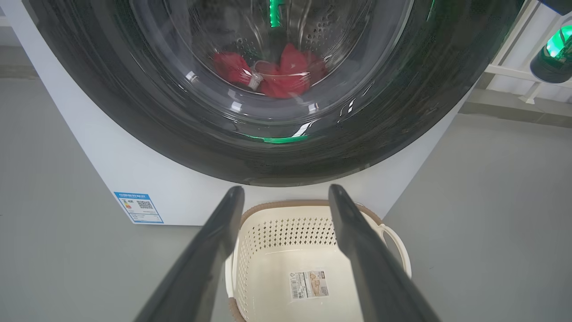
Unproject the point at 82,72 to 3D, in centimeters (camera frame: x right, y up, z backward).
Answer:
(-22.2, 9.1, -22.8)

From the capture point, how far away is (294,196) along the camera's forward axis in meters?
0.44

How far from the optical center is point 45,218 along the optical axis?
1.616ft

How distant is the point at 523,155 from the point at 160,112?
1.29m

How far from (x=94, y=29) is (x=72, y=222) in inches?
19.91

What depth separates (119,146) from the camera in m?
0.33

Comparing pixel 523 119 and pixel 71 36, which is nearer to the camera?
pixel 71 36

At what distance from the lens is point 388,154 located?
1.021 feet

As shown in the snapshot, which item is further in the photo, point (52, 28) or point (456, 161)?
point (456, 161)

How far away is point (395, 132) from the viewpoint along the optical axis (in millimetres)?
285

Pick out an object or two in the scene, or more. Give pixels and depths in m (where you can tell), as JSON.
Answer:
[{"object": "drum", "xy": [321, 31]}, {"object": "clothes", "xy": [286, 81], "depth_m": 0.358}]

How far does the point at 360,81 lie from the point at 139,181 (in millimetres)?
403

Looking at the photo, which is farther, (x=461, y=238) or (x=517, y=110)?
(x=517, y=110)

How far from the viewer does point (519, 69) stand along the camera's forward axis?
1.10 m

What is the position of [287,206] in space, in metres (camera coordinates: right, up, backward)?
(0.003, -0.102, -0.441)

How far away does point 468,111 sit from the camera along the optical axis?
112.0 cm

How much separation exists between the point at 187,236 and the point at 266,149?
1.076 feet

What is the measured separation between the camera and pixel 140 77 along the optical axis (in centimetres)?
25.0
